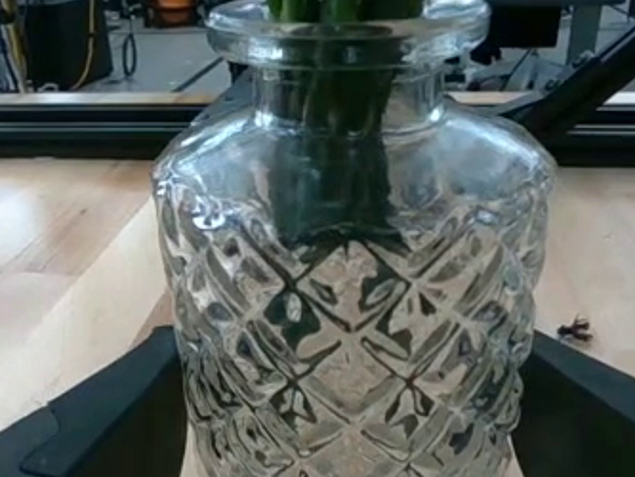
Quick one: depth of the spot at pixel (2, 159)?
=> Somewhere near 0.429 m.
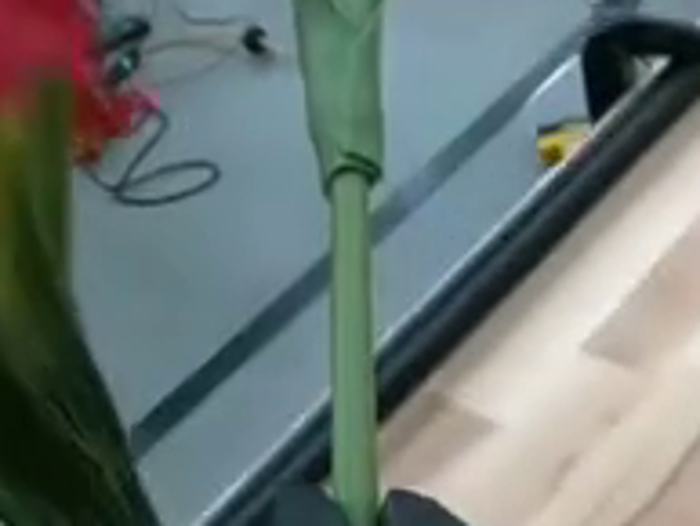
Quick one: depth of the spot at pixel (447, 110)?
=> Somewhere near 2.421 m.
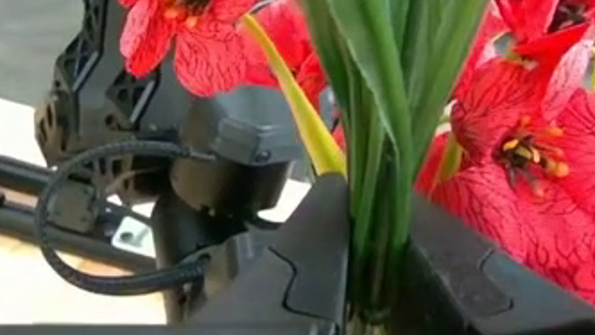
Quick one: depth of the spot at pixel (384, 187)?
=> Somewhere near 0.090 m.
